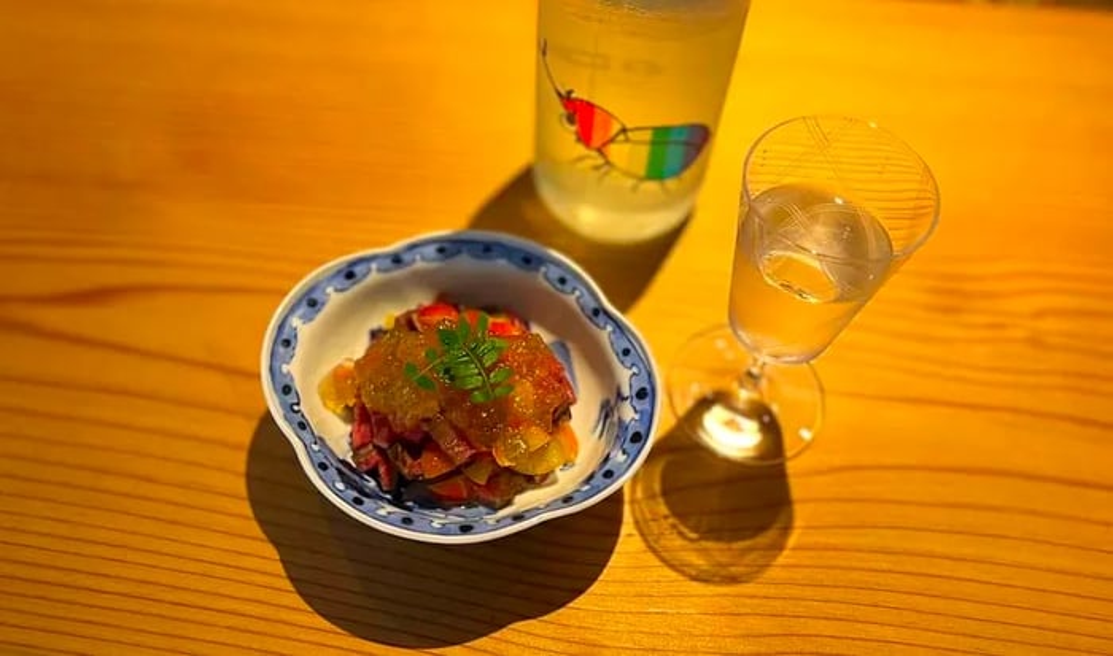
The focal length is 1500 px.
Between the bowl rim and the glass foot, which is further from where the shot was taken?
the glass foot
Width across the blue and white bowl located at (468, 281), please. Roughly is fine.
approx. 13 centimetres
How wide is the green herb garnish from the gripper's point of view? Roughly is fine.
approx. 3 centimetres
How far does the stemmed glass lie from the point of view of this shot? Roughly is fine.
approx. 47 centimetres
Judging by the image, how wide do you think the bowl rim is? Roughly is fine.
approx. 13 centimetres
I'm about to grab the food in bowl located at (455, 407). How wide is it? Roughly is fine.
approx. 8 centimetres
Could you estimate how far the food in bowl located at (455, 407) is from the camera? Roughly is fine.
approx. 47 centimetres
